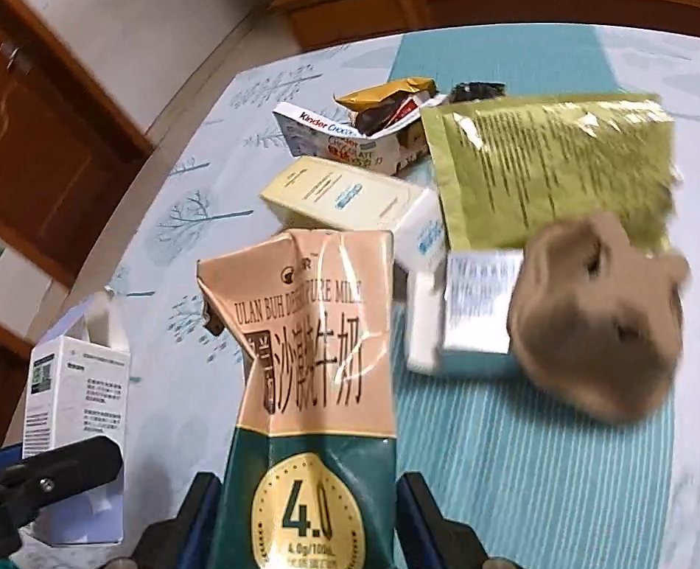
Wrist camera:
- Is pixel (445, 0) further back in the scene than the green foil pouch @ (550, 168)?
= Yep
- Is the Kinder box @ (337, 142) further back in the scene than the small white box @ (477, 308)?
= Yep
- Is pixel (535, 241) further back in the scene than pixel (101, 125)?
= Nope
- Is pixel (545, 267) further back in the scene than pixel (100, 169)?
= Nope
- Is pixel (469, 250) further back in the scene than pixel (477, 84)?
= Nope
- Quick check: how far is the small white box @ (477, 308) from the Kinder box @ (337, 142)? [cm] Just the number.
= 15.2
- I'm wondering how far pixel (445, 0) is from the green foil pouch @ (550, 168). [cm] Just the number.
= 143.8
